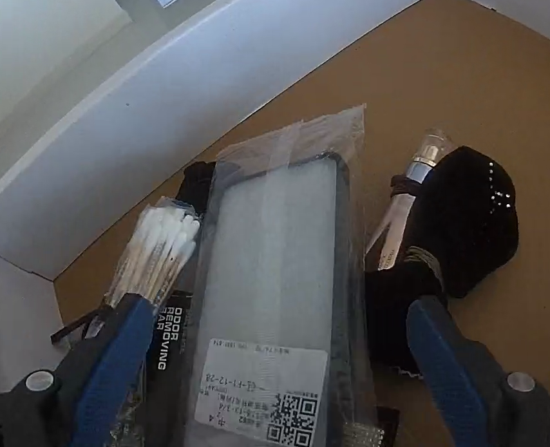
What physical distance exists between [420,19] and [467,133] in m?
0.129

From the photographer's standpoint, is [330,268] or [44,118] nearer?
[330,268]

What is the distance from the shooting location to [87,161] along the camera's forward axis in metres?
0.230

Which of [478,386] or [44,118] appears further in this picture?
[44,118]

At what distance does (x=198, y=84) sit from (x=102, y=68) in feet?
5.328

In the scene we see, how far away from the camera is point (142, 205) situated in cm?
27.6

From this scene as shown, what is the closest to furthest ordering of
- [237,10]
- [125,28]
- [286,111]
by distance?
[237,10] → [286,111] → [125,28]

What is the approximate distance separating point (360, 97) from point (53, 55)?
1.800 m

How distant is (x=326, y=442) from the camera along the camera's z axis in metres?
0.122

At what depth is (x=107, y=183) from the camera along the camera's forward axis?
24.9 centimetres

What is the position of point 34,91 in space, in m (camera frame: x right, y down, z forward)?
(-1.157, -0.609, 1.574)

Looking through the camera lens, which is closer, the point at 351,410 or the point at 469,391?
the point at 469,391

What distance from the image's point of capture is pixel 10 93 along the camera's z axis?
1502 mm

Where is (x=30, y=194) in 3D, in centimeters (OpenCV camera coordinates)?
(-15.5, -1.6, 21.8)

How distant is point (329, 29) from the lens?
264 millimetres

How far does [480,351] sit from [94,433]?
0.291 ft

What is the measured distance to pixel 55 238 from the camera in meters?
0.251

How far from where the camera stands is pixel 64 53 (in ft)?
5.093

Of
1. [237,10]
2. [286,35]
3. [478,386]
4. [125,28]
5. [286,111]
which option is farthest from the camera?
[125,28]

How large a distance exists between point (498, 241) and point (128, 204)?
0.770 ft

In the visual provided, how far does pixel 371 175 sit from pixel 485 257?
0.317ft

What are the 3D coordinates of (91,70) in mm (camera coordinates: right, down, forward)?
(-854, -692, 1596)

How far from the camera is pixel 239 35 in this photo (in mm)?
231
